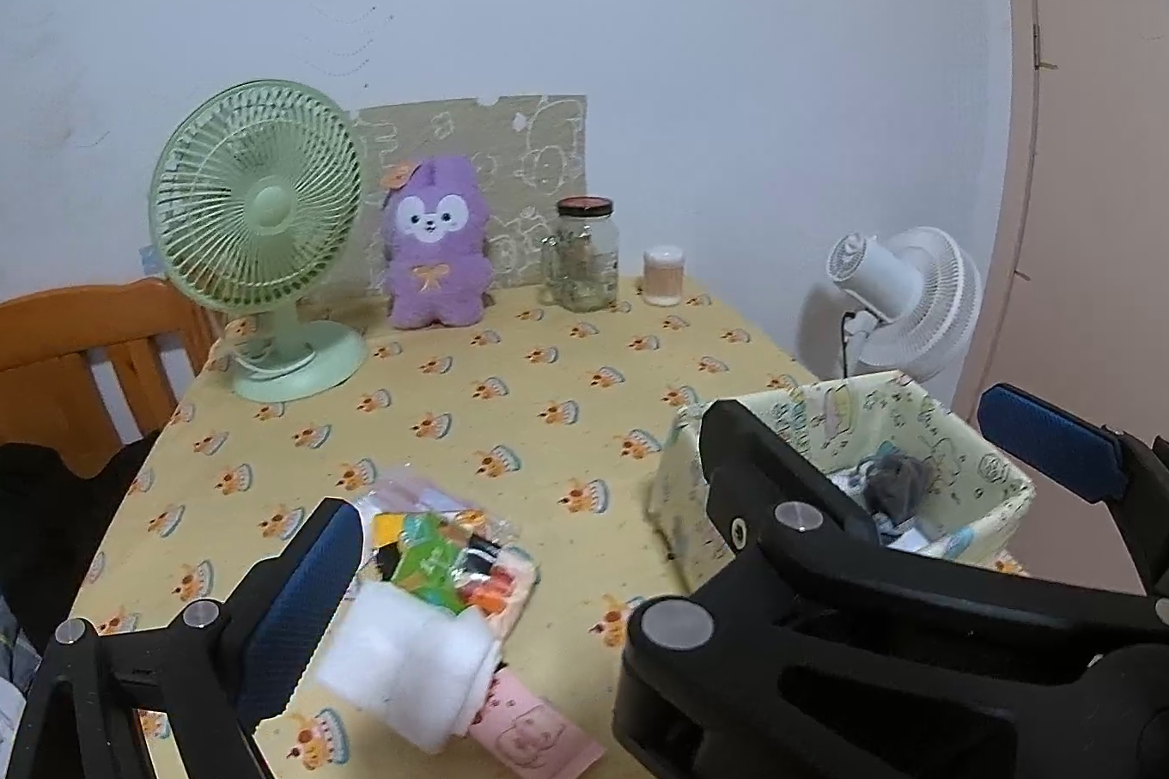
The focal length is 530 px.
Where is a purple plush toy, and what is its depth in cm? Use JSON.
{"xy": [438, 242], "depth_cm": 62.8}
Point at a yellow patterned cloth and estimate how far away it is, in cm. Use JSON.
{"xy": [507, 410], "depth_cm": 49.7}
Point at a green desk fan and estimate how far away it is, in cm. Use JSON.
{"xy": [258, 229], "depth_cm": 39.3}
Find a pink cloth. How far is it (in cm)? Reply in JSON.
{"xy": [537, 740], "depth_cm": 21.0}
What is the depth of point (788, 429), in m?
0.333
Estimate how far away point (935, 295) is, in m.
0.701
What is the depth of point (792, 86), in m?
0.741
